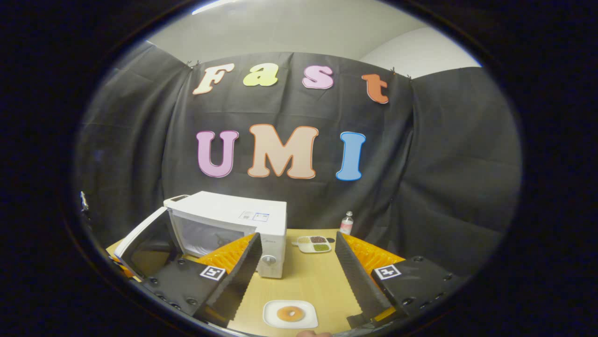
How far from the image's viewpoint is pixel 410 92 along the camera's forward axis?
0.75 meters

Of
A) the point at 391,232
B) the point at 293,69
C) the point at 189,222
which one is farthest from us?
the point at 391,232

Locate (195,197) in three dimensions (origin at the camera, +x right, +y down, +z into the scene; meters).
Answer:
(-0.456, 0.133, 0.533)

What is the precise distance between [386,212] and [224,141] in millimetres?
1169

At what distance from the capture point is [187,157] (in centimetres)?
73.8

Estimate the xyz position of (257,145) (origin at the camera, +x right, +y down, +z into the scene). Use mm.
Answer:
(-225, -156, 761)

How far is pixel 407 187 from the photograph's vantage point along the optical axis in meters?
0.80

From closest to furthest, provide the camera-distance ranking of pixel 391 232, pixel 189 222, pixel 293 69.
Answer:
1. pixel 189 222
2. pixel 293 69
3. pixel 391 232

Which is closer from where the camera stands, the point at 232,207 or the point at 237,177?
the point at 232,207

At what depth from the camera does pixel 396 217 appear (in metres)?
0.83

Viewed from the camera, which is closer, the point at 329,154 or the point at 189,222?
the point at 189,222

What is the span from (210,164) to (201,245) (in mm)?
517

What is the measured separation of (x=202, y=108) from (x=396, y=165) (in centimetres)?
132.9

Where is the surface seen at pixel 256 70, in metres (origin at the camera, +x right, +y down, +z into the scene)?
(-0.276, -0.724, 0.716)

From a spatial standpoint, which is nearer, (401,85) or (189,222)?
(189,222)

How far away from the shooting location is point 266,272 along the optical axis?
38.1 cm

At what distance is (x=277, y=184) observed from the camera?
2.617 feet

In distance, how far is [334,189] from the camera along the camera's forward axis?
2.753ft

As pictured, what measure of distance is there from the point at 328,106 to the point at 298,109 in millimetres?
174

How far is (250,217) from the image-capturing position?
0.44 meters

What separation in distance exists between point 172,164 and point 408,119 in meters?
1.66

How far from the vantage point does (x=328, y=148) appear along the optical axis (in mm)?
799

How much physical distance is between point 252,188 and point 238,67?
3.001 ft
